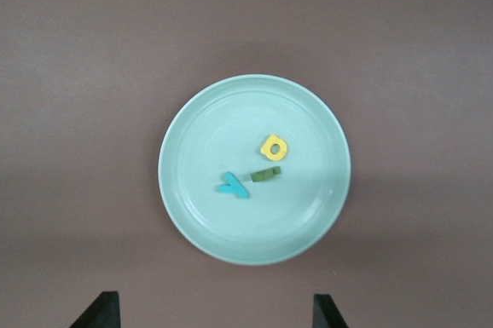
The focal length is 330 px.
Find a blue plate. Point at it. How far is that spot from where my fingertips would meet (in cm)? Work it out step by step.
Where the fingertips would meet: pixel (219, 301), depth ≈ 16.4 cm
Blue plate: pixel (217, 135), depth ≈ 34.9 cm
Forward = object depth − fingertip depth = 34.9 − 16.4 = 18.5 cm
Right of the fingertips ≈ -1.4 cm
Down from the fingertips ≈ -10.8 cm
Total distance = √(forward² + right² + down²) = √(18.5² + (-1.4)² + (-10.8)²) = 21.5 cm
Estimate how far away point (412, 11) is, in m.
0.342
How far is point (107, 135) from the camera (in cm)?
35.3
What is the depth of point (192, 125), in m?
0.340
